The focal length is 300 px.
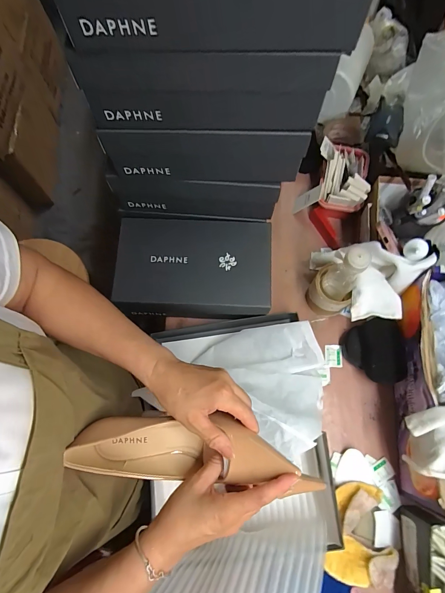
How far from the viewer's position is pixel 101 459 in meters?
0.33

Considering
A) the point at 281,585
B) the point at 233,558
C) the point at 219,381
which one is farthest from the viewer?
the point at 233,558

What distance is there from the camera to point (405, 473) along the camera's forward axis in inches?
20.09

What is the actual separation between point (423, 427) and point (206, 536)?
0.36 m

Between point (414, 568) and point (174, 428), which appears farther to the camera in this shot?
point (414, 568)

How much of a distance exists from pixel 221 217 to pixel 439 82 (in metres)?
0.42

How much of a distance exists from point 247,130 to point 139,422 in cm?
41.2

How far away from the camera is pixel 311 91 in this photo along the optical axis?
16.01 inches

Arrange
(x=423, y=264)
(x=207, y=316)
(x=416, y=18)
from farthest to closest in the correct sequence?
1. (x=416, y=18)
2. (x=207, y=316)
3. (x=423, y=264)

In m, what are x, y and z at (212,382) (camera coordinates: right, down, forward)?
(-0.010, 0.100, 0.324)

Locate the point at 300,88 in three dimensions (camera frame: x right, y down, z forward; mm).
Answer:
(97, -244, 403)

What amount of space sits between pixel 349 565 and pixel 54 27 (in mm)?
2311

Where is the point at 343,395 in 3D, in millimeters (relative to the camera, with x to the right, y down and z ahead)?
(248, 210, 588)

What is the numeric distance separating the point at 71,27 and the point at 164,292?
1.173 ft

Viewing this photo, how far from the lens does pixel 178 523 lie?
28.3 cm

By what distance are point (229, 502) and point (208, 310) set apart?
0.35 meters

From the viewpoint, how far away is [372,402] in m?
0.58

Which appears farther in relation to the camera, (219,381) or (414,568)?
(414,568)

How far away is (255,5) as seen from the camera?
32.7cm

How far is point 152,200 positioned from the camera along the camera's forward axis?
0.59 metres

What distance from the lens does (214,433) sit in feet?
1.03

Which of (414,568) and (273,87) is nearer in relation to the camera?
(273,87)

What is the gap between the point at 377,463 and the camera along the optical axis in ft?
1.76
